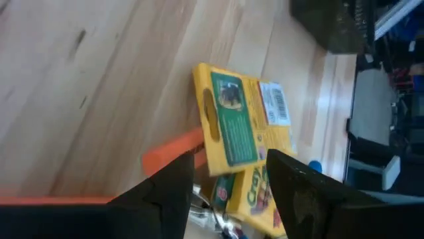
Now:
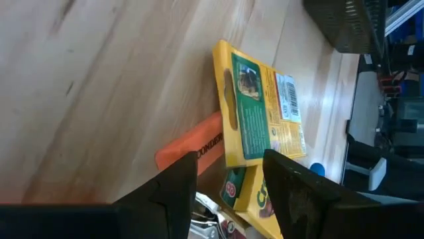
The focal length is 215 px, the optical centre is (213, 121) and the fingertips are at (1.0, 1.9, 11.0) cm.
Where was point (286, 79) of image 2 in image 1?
[272, 87]
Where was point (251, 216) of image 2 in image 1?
[243, 214]
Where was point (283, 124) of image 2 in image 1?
[270, 129]
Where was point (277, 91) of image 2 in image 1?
[261, 99]
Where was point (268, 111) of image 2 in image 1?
[253, 119]
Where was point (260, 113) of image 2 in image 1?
[243, 122]
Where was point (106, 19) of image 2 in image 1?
[110, 44]
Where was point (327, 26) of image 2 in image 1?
[317, 30]
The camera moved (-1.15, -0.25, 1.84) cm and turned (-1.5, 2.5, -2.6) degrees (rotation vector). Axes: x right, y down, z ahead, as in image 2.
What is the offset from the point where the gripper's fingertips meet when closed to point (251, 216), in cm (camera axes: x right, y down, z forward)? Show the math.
In image 1: (243, 214)
Lens distortion: small
Without the rotation = (243, 214) rotated by (1.5, -2.5, 2.6) degrees = (229, 208)
Parallax in x = 229 - 251 = -22 px
Pixels from centre = 229 - 213 = 16 px
Depth = (focal length × move right - pixels from centre × move ahead) / parallax = (215 × (-1.15) - 16 × 1.84) / (-22) = (-247.25 - 29.44) / (-22) = -276.69 / (-22) = 12.6 cm
Right of the camera = (x - centre x) × depth / focal length = (251 - 213) × 12.6 / 215 = 2.2 cm
Down from the camera = (y - centre y) × depth / focal length = (216 - 121) × 12.6 / 215 = 5.6 cm
Offset = (right, down, depth) - fingertips = (2.2, 5.6, 12.6) - (1.0, 1.9, 11.0) = (1.2, 3.7, 1.6) cm
Between the fingers? no
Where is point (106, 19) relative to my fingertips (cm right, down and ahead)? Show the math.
In image 1: (110, 44)
Lens distortion: small
Without the rotation = (110, 44) rotated by (1.5, -2.5, 2.6) degrees = (101, 31)
Parallax in y = 31 - 19 = 12 px
Pixels from centre = 31 - 121 = -90 px
Depth = (focal length × move down - pixels from centre × move ahead) / parallax = (215 × (-0.25) - (-90) × 1.84) / 12 = (-53.75 - (-165.6)) / 12 = 111.85 / 12 = 9.3 cm
Right of the camera = (x - centre x) × depth / focal length = (106 - 213) × 9.3 / 215 = -4.6 cm
Down from the camera = (y - centre y) × depth / focal length = (19 - 121) × 9.3 / 215 = -4.4 cm
Offset = (right, down, depth) - fingertips = (-4.6, -4.4, 9.3) - (1.0, 1.9, 11.0) = (-5.6, -6.3, -1.7) cm
Between the fingers? no
